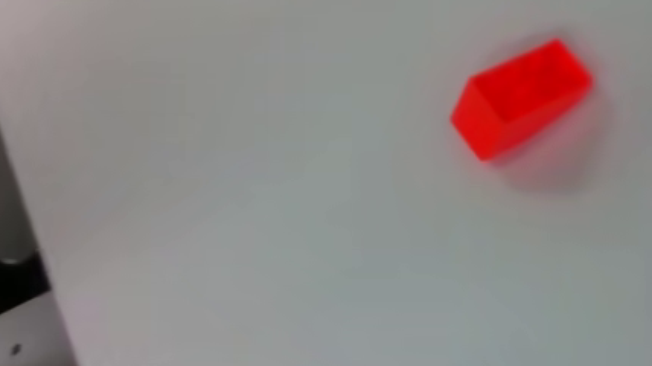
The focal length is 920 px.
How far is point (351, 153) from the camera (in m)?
0.260
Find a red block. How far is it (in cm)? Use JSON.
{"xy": [515, 98], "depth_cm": 23.6}
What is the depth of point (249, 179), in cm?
26.5
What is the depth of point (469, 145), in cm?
24.5
